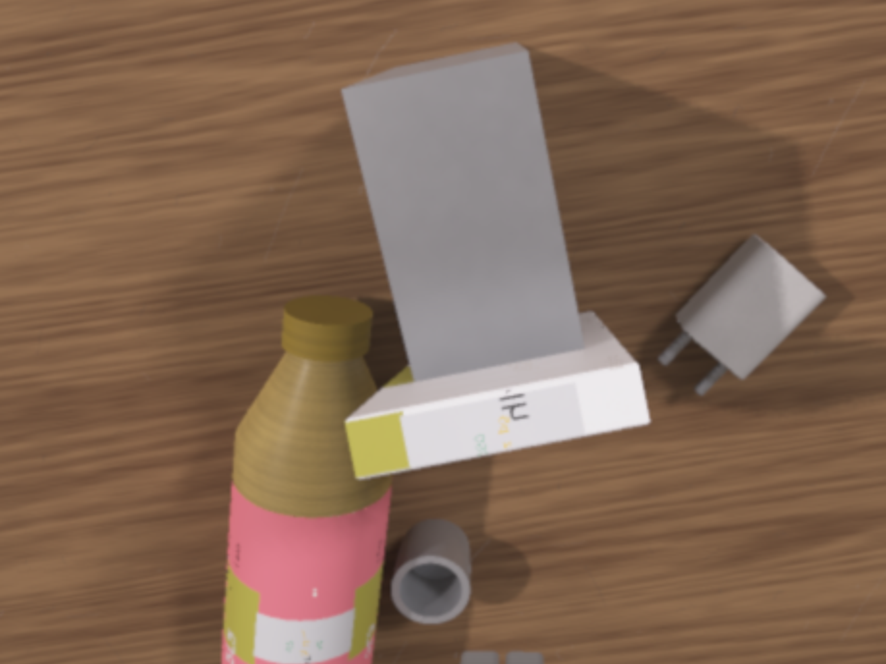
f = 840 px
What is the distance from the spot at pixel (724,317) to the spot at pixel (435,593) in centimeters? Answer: approximately 16.1 centimetres
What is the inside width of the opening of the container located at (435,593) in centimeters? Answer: approximately 2.4 centimetres
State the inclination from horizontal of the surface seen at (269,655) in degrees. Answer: approximately 12°
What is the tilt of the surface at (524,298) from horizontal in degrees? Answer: approximately 0°
